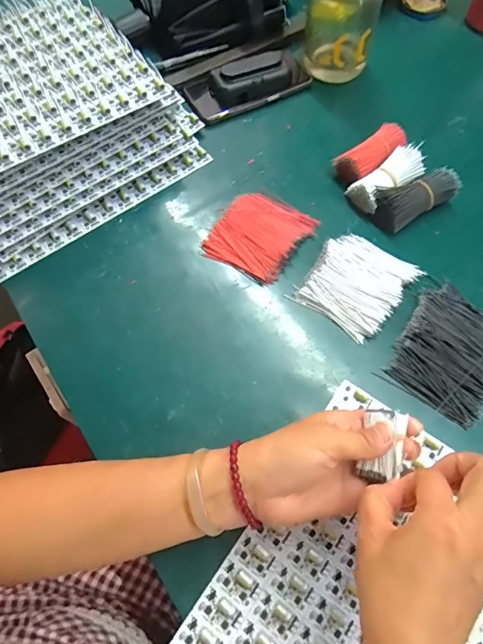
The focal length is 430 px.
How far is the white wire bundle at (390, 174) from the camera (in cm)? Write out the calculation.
Endpoints: (349, 200), (422, 143)
True size ≈ 10.5 cm
Size in the image = √((422 - 349)² + (200 - 143)²) = 93 px
Distance = focal length × true size / size in the image = 430 × 10.5 / 93 = 48.5 cm
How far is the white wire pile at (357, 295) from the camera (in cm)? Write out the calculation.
Endpoints: (319, 254), (397, 306)
True size ≈ 9.7 cm
Size in the image = √((397 - 319)² + (306 - 254)²) = 94 px
Distance = focal length × true size / size in the image = 430 × 9.7 / 94 = 44.4 cm
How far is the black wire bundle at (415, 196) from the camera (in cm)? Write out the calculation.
Endpoints: (372, 222), (455, 172)
True size ≈ 10.9 cm
Size in the image = √((455 - 372)² + (222 - 172)²) = 97 px
Distance = focal length × true size / size in the image = 430 × 10.9 / 97 = 48.3 cm
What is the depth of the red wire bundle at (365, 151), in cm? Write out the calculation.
Endpoints: (336, 177), (403, 130)
True size ≈ 9.7 cm
Size in the image = √((403 - 336)² + (177 - 130)²) = 82 px
Distance = focal length × true size / size in the image = 430 × 9.7 / 82 = 50.9 cm
